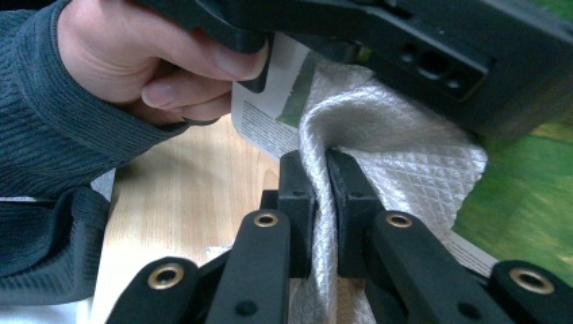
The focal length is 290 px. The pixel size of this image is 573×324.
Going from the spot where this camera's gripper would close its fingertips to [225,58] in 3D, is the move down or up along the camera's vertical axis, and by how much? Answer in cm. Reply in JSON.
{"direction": "up", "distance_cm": 4.1}

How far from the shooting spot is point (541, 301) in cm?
5.2

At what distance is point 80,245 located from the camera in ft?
0.652

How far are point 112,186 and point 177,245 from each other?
79 millimetres

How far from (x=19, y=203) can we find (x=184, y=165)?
12.6cm

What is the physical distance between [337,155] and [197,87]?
75 mm

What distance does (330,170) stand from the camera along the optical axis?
0.304 ft

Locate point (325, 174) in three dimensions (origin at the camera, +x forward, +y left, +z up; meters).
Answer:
(0.087, -0.012, -0.004)

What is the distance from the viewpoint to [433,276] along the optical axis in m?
0.054

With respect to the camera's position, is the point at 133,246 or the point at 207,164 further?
the point at 207,164

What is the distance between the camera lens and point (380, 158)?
9.7 centimetres

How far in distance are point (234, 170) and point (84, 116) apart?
0.117m

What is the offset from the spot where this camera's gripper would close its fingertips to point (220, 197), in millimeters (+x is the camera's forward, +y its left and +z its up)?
(115, 59, -22)

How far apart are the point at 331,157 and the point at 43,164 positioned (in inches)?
6.61

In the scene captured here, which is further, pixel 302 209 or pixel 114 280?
pixel 114 280

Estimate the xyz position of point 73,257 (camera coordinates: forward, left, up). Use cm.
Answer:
(19.9, 14.5, -6.5)

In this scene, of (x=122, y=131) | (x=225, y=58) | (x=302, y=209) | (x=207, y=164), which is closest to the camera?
(x=302, y=209)

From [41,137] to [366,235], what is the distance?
175 millimetres

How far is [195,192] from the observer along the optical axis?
23.0 centimetres

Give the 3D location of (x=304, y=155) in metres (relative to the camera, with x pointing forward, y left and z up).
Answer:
(0.089, -0.006, 0.002)

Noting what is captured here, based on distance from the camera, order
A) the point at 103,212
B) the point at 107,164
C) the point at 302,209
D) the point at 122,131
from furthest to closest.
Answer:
the point at 103,212
the point at 107,164
the point at 122,131
the point at 302,209

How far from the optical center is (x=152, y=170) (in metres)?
0.243

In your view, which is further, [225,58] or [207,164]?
[207,164]

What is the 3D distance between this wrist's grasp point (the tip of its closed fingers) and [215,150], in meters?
0.162

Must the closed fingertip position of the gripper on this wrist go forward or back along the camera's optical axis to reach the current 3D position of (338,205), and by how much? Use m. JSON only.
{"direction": "back", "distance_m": 0.031}

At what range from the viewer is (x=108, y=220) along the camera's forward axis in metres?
0.215

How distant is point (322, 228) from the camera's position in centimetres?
8.0
